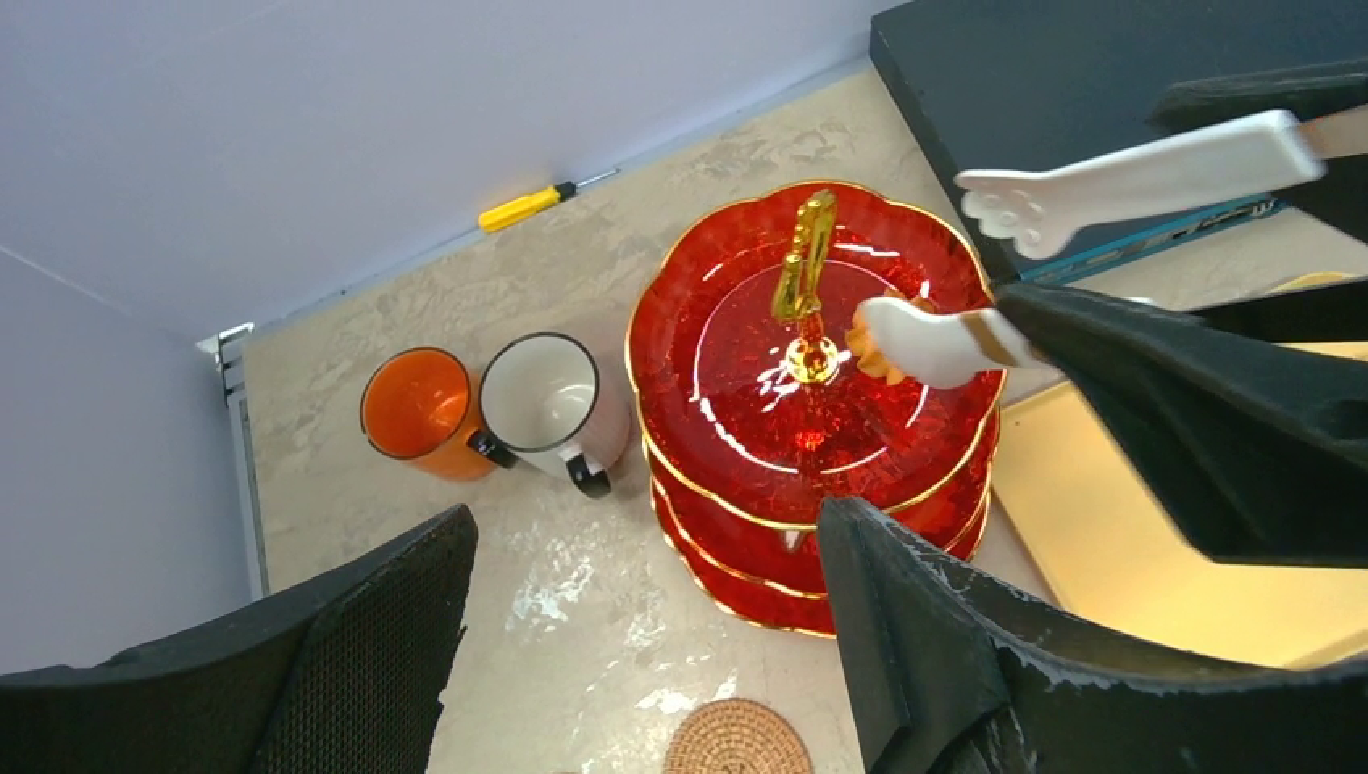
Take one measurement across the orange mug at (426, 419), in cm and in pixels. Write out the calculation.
Actual span ≈ 10.6 cm
Opposite edges: (392, 356), (458, 480)
Span in pixels = √((458 − 392)² + (480 − 356)²) = 140 px
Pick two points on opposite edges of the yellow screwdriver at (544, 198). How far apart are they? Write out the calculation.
Actual span ≈ 14.3 cm
Opposite edges: (479, 225), (618, 170)
Span in pixels = √((618 − 479)² + (225 − 170)²) = 149 px
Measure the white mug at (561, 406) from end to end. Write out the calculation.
Actual span ≈ 11.4 cm
Opposite edges: (488, 366), (626, 442)
Span in pixels = √((626 − 488)² + (442 − 366)²) = 158 px
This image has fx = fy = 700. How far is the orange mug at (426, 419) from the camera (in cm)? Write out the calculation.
Distance = focal length × actual span / span in pixels = 700 × 10.6 / 140 = 53.0 cm
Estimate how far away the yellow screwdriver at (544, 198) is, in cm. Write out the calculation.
Distance = focal length × actual span / span in pixels = 700 × 14.3 / 149 = 67.2 cm
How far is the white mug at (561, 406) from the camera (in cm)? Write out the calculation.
Distance = focal length × actual span / span in pixels = 700 × 11.4 / 158 = 50.5 cm
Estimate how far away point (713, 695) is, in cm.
47.9
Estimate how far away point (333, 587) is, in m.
0.09
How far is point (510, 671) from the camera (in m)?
0.51
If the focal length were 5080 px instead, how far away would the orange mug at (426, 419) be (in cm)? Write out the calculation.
Distance = focal length × actual span / span in pixels = 5080 × 10.6 / 140 = 384.6 cm
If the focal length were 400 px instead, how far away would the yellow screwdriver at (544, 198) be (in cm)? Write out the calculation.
Distance = focal length × actual span / span in pixels = 400 × 14.3 / 149 = 38.4 cm
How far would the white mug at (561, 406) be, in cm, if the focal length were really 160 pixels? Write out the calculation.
Distance = focal length × actual span / span in pixels = 160 × 11.4 / 158 = 11.5 cm
